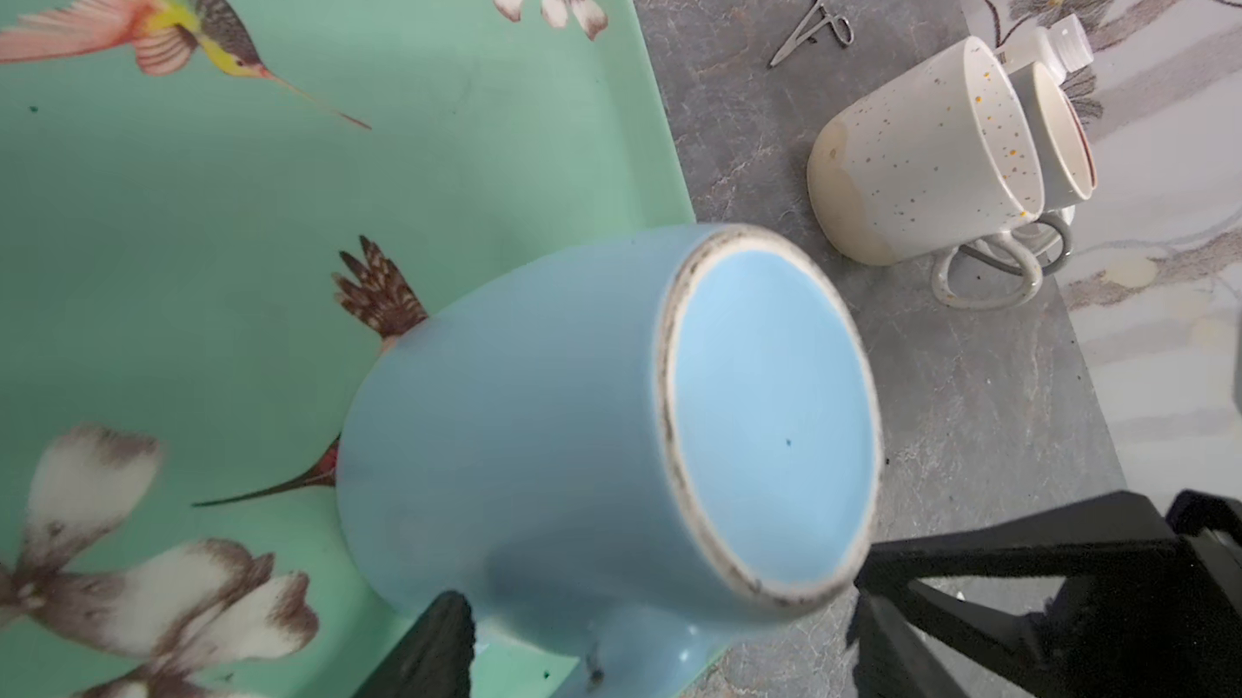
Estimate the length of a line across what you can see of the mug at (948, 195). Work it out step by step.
Physical size ≈ 11.4 cm
Opposite edges: (843, 252), (1035, 148)
Size in pixels = √((1035 − 843)² + (252 − 148)²) = 218 px
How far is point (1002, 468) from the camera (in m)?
0.411
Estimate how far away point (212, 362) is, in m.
0.128
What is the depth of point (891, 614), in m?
0.086
